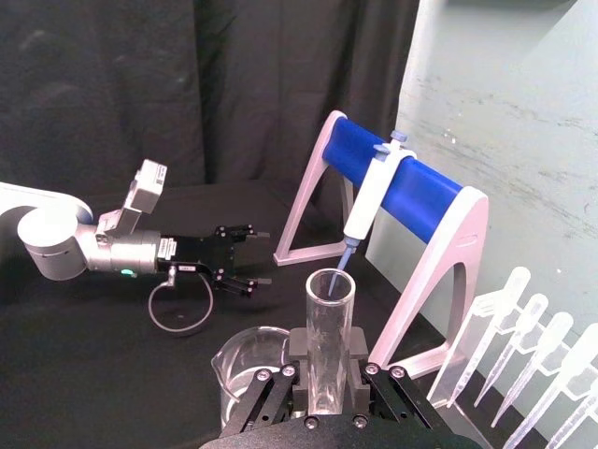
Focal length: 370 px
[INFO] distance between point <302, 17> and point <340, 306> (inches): 31.6
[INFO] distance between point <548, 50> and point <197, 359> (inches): 29.6
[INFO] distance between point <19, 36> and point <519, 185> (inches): 37.0
